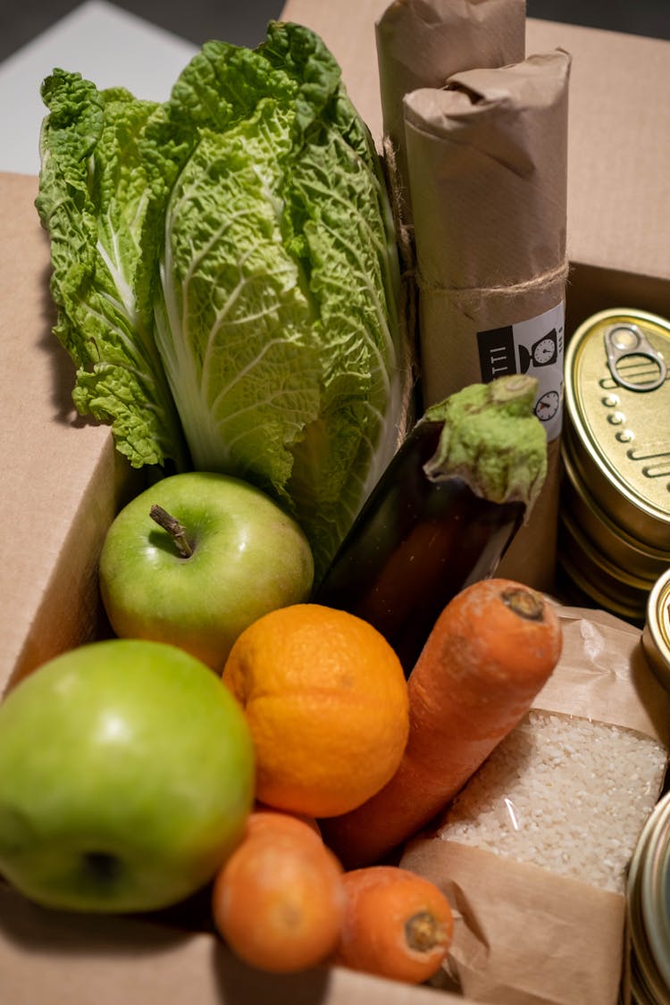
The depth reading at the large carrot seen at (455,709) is 464mm.
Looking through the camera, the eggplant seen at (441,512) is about 471mm away.
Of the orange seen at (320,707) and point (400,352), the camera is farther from point (400,352).
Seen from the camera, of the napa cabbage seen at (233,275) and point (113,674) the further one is the napa cabbage seen at (233,275).
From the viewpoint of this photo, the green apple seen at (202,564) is 484mm away.
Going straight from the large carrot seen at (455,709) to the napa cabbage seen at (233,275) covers 179mm.
